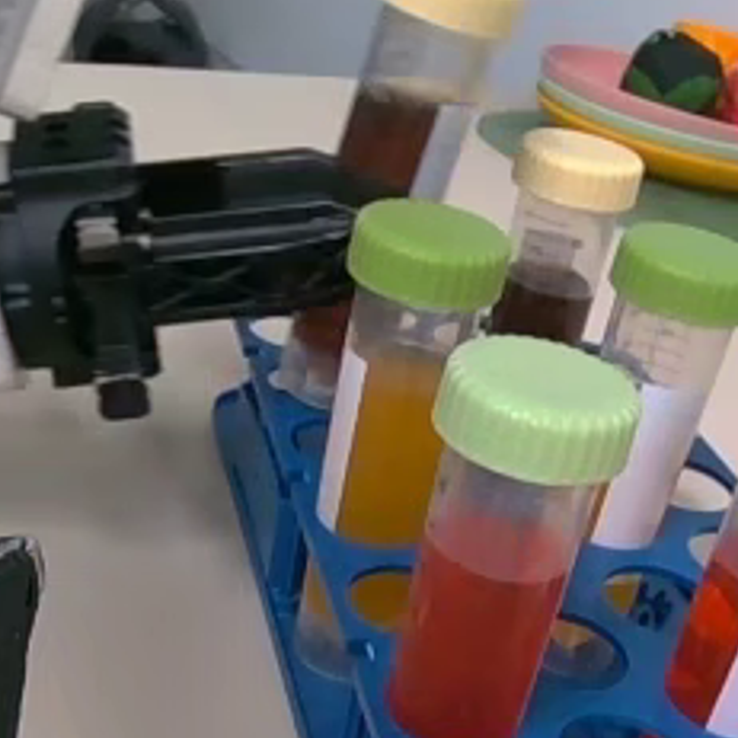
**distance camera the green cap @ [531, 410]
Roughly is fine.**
The camera is 20 cm from the green cap @ [531, 410].

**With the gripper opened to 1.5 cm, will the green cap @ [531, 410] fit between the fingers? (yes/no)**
no

